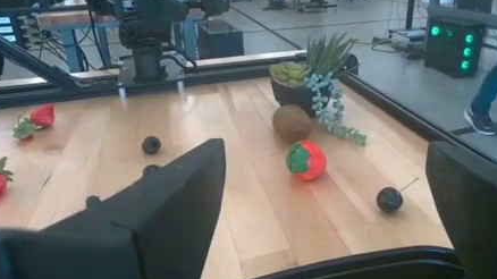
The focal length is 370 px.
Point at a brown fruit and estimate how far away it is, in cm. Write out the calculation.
Position in the image: (293, 121)
Endpoints: (274, 124), (311, 124)
Span in the image = 311 - 274 = 37 px
Actual span: about 5.0 cm
Distance = focal length * actual span / span in the image = 370 * 5.0 / 37 = 50.0 cm
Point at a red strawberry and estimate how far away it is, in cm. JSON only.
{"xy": [43, 113], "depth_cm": 55.4}
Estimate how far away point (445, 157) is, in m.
0.094
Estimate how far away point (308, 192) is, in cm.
40.0
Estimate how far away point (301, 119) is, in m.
0.493
